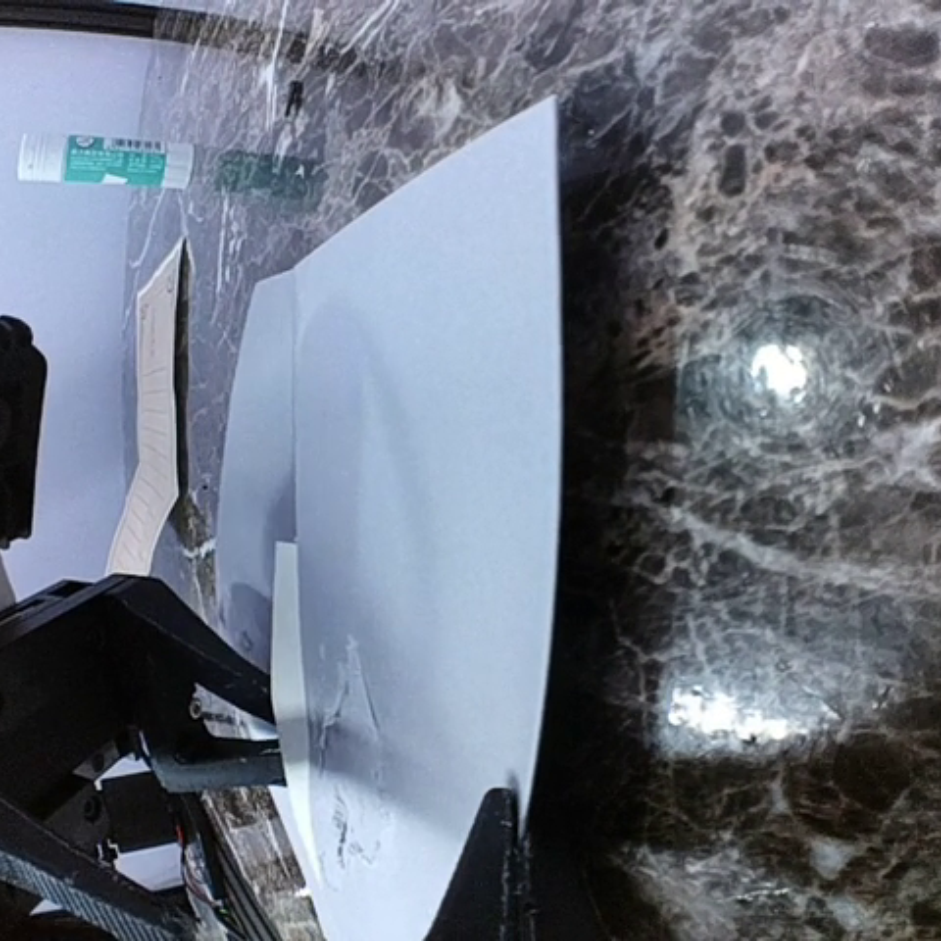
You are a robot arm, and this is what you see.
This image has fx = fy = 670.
The left/right gap between the gripper fingers and the green label at x=95, y=157 measures 20.0 cm left.
The axial distance from the jaws to the green label at x=95, y=157 is 22.7 cm.
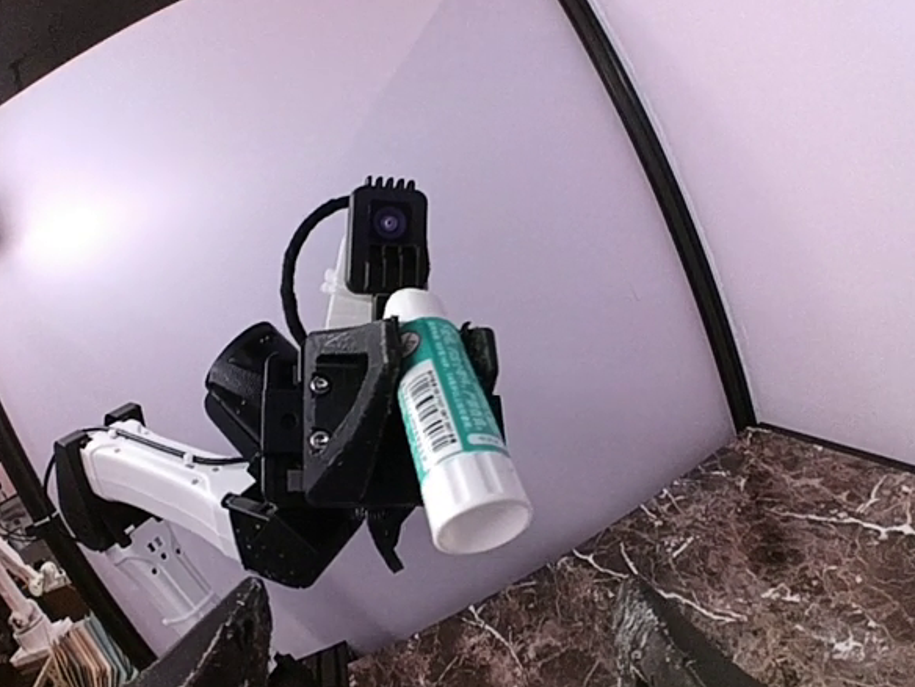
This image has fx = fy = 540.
The left/right gap between the gripper fingers and the small white cap at x=477, y=505 measures 0.7 cm right.
The axial distance from the jaws to the small white cap at x=477, y=505 is 1.6 cm.
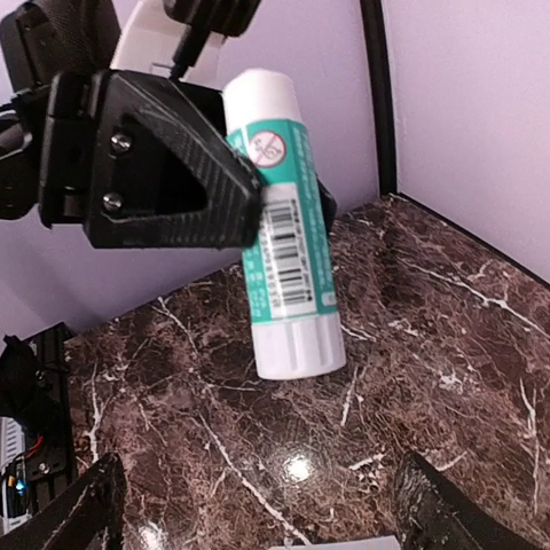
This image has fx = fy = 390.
The left/right gap between the gripper fingers and the glue stick at x=288, y=272 measures 0.7 cm right.
The axial distance from the jaws to the glue stick at x=288, y=272 is 2.2 cm.
